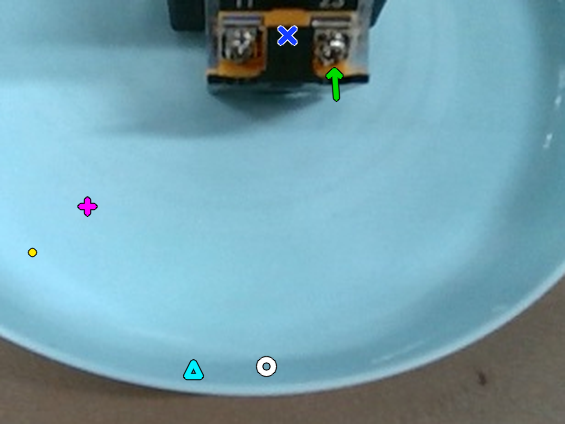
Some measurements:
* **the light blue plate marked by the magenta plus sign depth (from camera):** 139 mm.
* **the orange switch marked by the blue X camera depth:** 131 mm.
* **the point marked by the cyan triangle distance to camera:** 122 mm.
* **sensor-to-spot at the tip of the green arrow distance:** 134 mm.
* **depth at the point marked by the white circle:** 127 mm.
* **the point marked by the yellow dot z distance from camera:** 132 mm.
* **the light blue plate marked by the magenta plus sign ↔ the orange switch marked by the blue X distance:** 50 mm.
